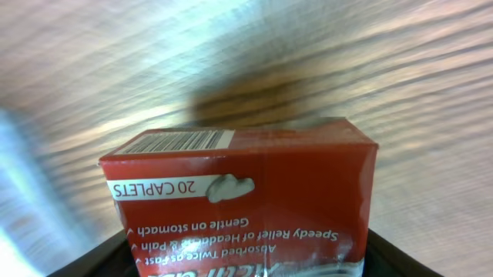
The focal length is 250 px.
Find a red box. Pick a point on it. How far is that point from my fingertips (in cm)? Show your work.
Where the fingertips would meet: at (243, 229), depth ≈ 9.5 cm
Red box: at (242, 201), depth ≈ 6.1 cm
Forward = object depth − fingertip depth = 6.1 − 9.5 = -3.4 cm
Right of the fingertips ≈ 0.0 cm
Down from the fingertips ≈ -1.9 cm
Total distance = √(forward² + right² + down²) = √((-3.4)² + 0.0² + (-1.9)²) = 3.9 cm
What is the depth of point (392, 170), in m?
0.150
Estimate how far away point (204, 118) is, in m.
0.142
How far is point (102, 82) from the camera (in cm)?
13.7
